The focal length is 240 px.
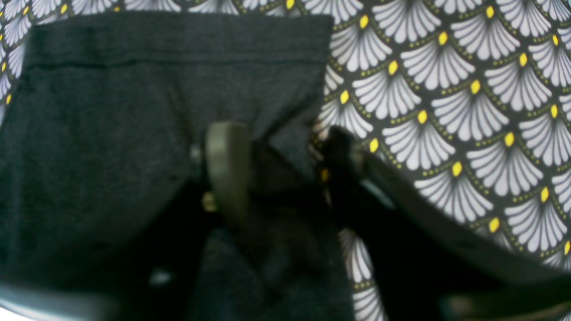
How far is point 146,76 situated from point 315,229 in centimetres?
10.8

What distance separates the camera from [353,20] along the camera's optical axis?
0.122m

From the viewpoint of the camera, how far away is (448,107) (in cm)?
11.5

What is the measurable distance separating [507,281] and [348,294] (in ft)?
0.222

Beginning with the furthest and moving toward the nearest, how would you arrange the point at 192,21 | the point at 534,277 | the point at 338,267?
the point at 192,21, the point at 338,267, the point at 534,277

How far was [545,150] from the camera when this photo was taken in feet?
0.363

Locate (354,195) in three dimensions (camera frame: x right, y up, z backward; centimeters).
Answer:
(2.4, -1.2, -8.6)

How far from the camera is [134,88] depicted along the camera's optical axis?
0.119m

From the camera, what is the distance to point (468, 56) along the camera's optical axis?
11.7 cm

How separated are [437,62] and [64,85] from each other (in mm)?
191

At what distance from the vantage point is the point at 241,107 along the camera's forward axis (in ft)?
0.380

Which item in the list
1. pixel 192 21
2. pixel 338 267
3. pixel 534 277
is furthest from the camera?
pixel 192 21

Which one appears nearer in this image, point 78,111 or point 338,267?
point 338,267

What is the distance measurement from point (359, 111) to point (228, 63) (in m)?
0.070

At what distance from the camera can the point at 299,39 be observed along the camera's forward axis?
0.122 metres

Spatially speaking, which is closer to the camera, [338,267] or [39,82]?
[338,267]

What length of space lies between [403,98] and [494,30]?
0.056 metres

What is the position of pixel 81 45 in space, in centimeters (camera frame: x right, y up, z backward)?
(-10.9, 6.1, -12.8)

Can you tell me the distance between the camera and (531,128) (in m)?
0.112

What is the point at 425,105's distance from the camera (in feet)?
0.381

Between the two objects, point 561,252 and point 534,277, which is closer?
point 534,277

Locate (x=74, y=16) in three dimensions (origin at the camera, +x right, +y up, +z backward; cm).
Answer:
(-11.6, 7.9, -13.1)

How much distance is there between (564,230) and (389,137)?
8.8 centimetres
